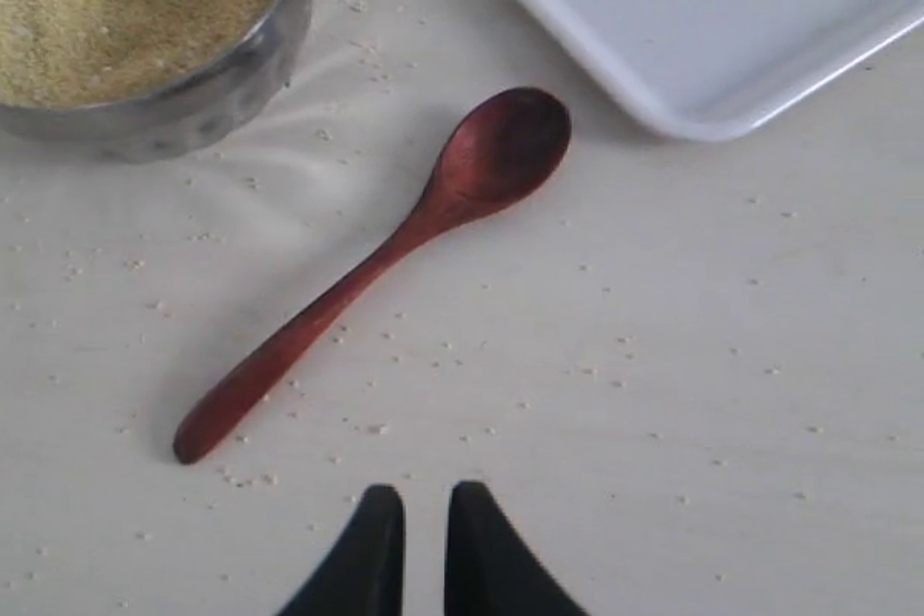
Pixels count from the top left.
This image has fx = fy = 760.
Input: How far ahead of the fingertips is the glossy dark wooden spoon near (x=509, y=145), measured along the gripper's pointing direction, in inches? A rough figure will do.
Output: 7 inches
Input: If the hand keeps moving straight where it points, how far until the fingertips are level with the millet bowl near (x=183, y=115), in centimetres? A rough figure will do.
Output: 15 centimetres
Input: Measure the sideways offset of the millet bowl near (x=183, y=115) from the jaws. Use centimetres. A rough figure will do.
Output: left by 8 centimetres
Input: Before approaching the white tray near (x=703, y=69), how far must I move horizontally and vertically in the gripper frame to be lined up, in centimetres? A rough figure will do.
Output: right by 11 centimetres / up by 7 centimetres
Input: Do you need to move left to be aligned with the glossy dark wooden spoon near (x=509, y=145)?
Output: no
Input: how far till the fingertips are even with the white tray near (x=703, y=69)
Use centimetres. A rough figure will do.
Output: 21 centimetres
